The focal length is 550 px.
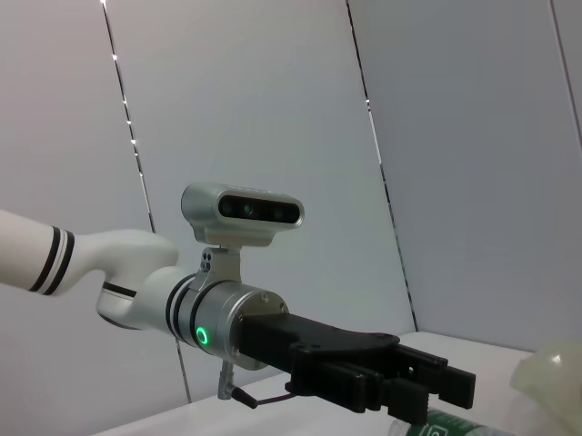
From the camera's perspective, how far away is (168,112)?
855mm

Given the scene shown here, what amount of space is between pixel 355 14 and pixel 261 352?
0.75 meters

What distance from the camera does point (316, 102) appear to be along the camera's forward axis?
3.079ft

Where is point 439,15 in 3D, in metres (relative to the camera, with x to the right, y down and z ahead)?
(0.196, -0.281, 0.764)

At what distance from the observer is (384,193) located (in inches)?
38.20

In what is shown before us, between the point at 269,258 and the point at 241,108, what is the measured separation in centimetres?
24.8

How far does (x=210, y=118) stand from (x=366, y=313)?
0.42 m

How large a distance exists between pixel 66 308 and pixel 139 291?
37.1 centimetres

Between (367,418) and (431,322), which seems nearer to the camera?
(367,418)

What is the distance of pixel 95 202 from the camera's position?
2.664ft

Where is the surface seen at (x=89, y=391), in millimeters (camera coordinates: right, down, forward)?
(-295, 246, 791)

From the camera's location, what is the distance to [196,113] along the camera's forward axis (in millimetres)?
870

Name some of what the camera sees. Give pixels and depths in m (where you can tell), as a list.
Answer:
- plate [555,381]: 0.526 m
- bottle [446,425]

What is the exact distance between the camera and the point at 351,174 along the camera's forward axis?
3.123 ft

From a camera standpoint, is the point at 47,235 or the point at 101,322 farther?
the point at 101,322

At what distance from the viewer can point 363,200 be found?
956mm

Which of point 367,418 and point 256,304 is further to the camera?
point 367,418

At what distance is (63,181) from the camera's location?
79.8cm
